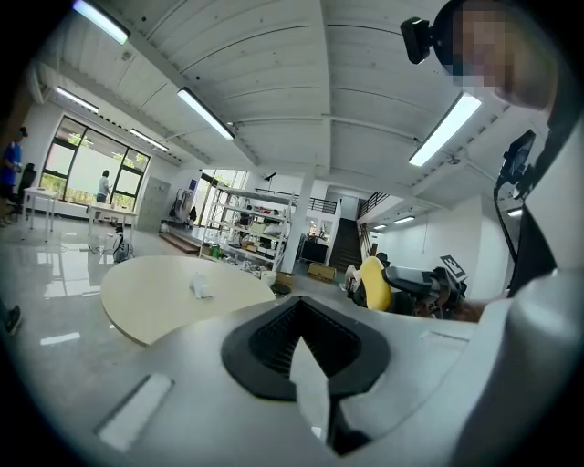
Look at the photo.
I'm checking: the surface at 200,120 further than 0.9 m from the camera? yes
Order the surface at 415,196 and the surface at 392,277 by distance to the camera: which is closest? Reply in plain English. That would be the surface at 392,277.
Looking at this photo, what's the depth of the surface at 410,140? Reply in plain English. 1.49 m or so.
how far apart the surface at 392,277 and the surface at 254,254
Reply in plain English. ~2.80 m
Camera-to-surface at 254,254 range? Reply in plain English. That's 2.74 m.
How far away does the surface at 403,175 sit from the point where this was shot? Reply in plain English. It's roughly 2.42 m from the lens.
Tell me if the surface at 376,169 is nearer to the camera than 1 m. no
